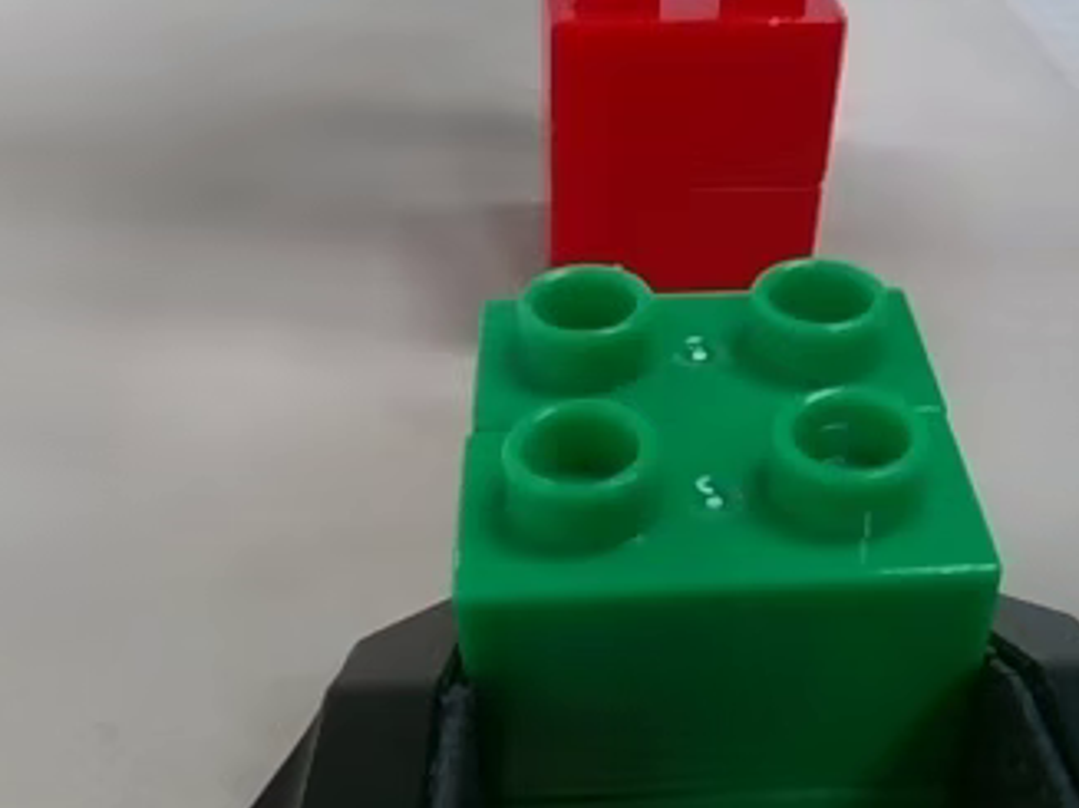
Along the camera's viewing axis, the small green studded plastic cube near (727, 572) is 8 cm out.
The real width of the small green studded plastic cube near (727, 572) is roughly 3 cm.
